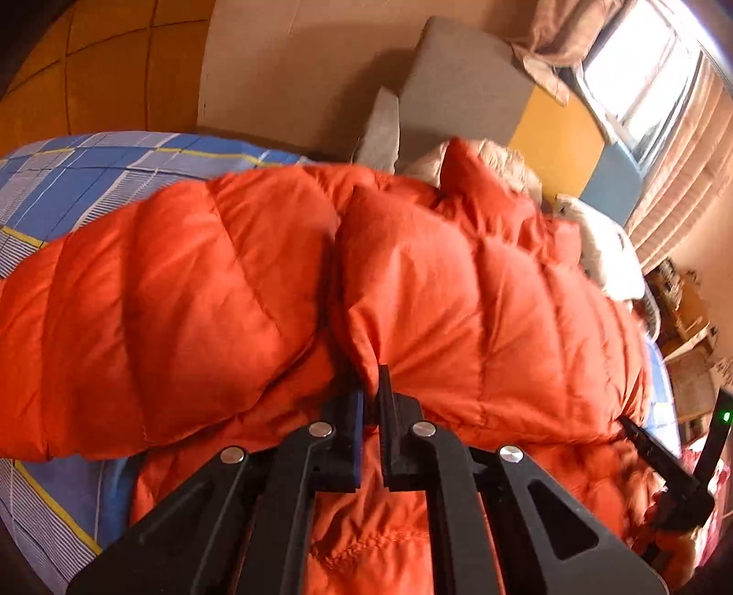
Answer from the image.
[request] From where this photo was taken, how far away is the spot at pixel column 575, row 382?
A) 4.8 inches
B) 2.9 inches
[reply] A
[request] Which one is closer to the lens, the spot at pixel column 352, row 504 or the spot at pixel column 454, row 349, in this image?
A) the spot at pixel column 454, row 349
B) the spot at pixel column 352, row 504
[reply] B
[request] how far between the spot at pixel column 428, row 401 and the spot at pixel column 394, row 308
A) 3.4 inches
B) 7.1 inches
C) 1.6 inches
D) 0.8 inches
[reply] C
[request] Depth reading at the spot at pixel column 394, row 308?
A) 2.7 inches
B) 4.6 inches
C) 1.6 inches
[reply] B
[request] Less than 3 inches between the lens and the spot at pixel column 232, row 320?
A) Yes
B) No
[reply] B
